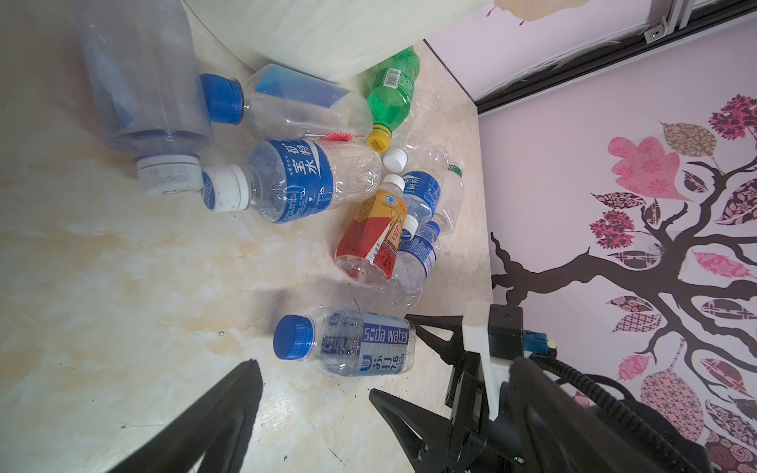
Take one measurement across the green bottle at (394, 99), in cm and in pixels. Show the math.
Physical size ≈ 5.6 cm
Edge pixels: (369, 93), (410, 103)
Apparent size = sqrt((410 - 369)^2 + (103 - 93)^2) = 42 px
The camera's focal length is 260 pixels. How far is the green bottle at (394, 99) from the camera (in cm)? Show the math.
Distance from the camera = focal length * physical size / apparent size = 260 * 5.6 / 42 = 34.7 cm
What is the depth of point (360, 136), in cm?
28.1
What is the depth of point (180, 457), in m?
0.06
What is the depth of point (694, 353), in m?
0.53
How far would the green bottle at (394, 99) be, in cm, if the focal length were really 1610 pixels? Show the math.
Distance from the camera = focal length * physical size / apparent size = 1610 * 5.6 / 42 = 214.7 cm
